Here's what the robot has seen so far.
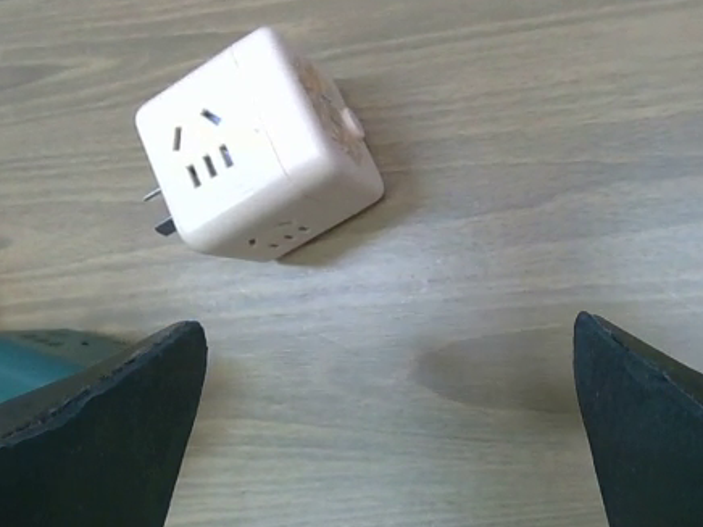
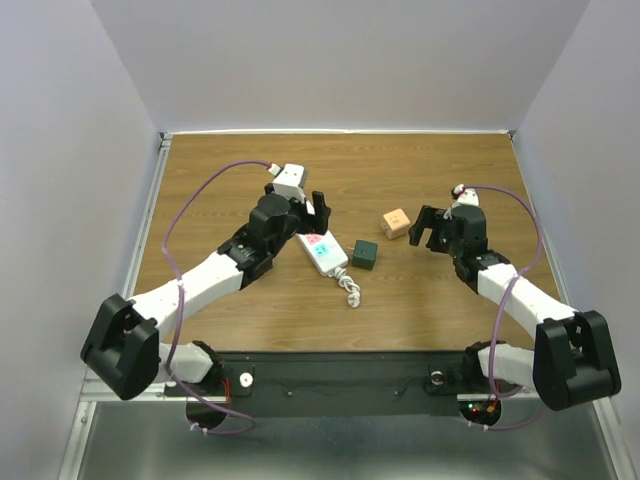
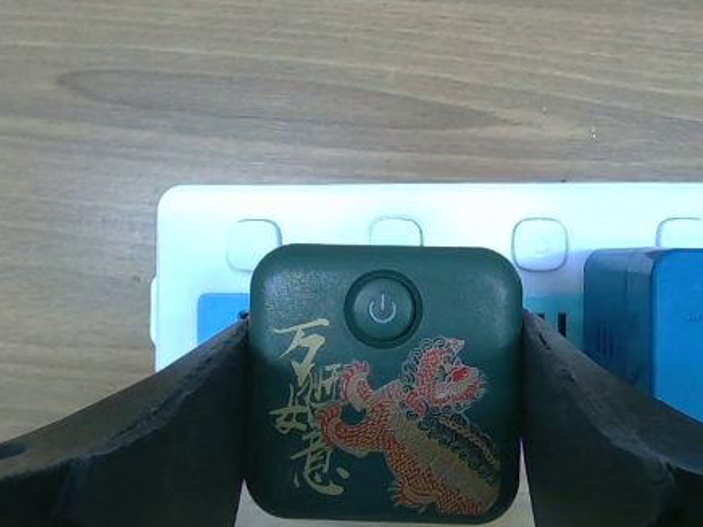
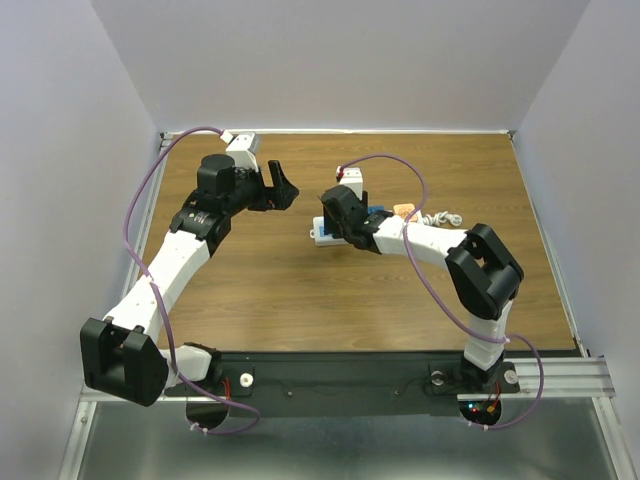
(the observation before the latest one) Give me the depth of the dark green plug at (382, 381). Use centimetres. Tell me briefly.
It's 12.7 centimetres away.
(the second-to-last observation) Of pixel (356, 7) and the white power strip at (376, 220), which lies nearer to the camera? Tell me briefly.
The white power strip at (376, 220), it seems.
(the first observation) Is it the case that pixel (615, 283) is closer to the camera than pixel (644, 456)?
No.
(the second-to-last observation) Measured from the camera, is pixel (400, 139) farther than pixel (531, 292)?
Yes.
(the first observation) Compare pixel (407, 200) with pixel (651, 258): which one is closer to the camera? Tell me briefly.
That's pixel (651, 258).
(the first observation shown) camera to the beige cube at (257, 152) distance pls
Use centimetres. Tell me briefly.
Estimated at 19.7 centimetres.
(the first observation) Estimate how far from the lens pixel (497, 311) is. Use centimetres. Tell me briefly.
Around 22.3 centimetres.
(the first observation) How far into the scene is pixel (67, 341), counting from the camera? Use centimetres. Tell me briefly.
That's 25.7 centimetres.
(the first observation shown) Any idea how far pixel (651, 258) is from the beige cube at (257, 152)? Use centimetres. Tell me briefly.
Estimated: 13.4 centimetres.
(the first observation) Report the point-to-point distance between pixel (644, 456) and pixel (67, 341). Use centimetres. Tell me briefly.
Approximately 22.2 centimetres.
